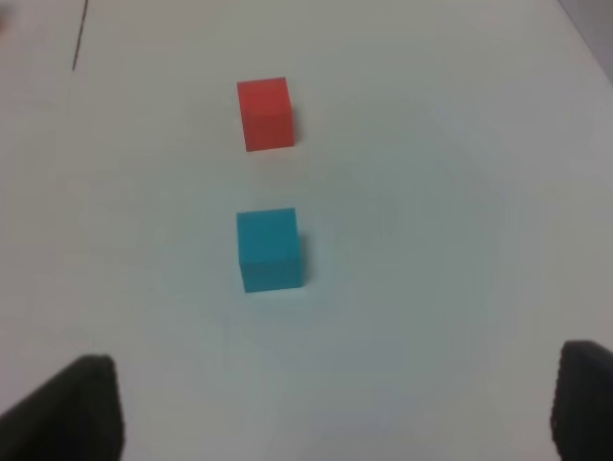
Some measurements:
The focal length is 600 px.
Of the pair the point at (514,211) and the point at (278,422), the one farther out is the point at (514,211).
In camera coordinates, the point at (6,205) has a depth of 48.1 cm.
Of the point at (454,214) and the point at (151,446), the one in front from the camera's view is the point at (151,446).
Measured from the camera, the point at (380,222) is 47.1 cm away.
